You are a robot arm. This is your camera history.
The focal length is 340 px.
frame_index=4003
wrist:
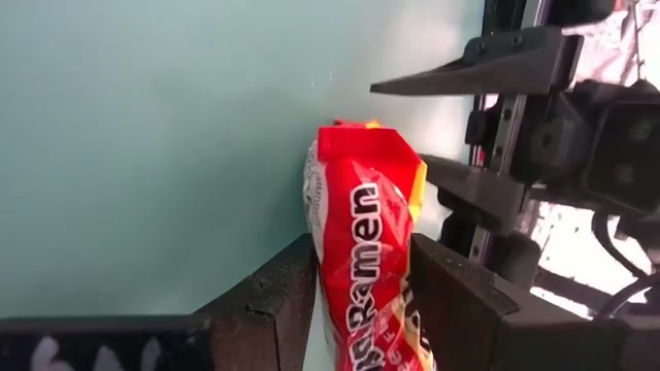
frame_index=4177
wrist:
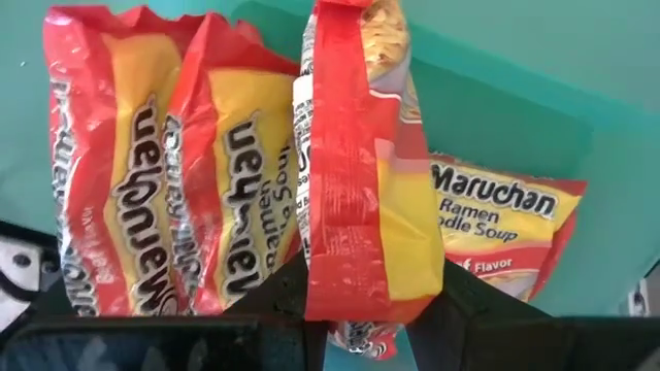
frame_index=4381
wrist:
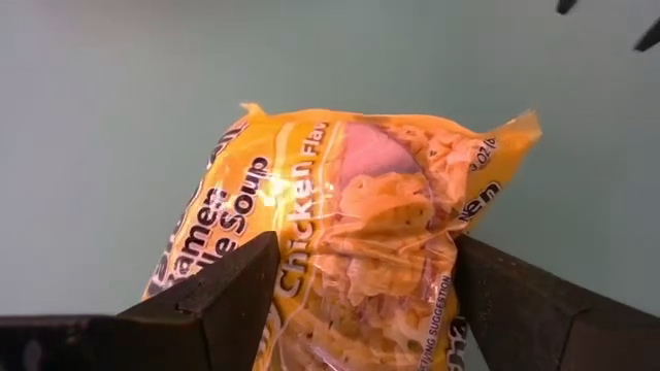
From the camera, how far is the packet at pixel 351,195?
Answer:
9.0 centimetres.
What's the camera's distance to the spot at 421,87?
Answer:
16.3 centimetres.
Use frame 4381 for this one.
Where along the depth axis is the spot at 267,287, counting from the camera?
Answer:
9.4 centimetres.
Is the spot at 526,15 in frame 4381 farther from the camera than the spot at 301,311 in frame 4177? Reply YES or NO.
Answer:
YES.
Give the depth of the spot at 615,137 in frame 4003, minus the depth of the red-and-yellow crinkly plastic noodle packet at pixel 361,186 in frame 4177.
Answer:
7.7 centimetres.
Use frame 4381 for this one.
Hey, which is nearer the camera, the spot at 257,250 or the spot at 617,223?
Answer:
The spot at 257,250.
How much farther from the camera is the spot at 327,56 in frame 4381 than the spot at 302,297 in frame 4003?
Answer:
9.7 centimetres.
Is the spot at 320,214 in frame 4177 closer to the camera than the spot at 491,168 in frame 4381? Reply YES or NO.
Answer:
YES.
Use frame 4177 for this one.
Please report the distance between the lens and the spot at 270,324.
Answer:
4.0 centimetres.
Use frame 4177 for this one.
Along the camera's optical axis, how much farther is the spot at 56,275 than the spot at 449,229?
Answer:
4.3 centimetres.
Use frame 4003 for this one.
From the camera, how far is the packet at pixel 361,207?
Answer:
8.7 centimetres.
